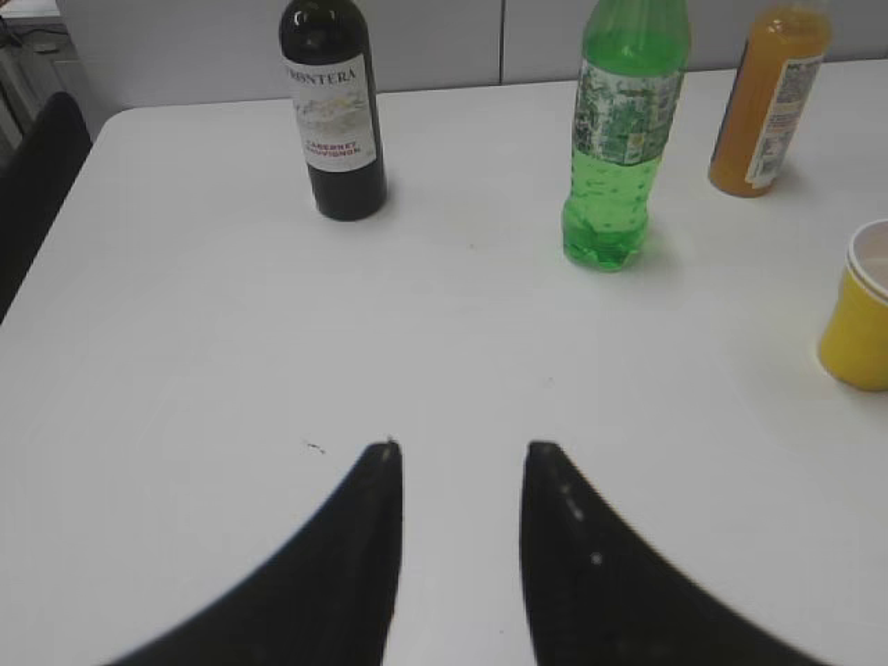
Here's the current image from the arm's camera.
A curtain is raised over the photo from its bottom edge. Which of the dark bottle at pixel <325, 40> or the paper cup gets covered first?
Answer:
the paper cup
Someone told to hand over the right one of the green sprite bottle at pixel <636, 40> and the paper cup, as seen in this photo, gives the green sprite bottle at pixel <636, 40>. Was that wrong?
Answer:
yes
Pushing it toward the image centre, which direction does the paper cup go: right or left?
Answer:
left
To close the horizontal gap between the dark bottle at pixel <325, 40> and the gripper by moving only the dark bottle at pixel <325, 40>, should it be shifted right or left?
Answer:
right
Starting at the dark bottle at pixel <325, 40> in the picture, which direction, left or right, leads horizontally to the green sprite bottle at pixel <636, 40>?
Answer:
right
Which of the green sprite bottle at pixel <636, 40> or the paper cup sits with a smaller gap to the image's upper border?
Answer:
the green sprite bottle
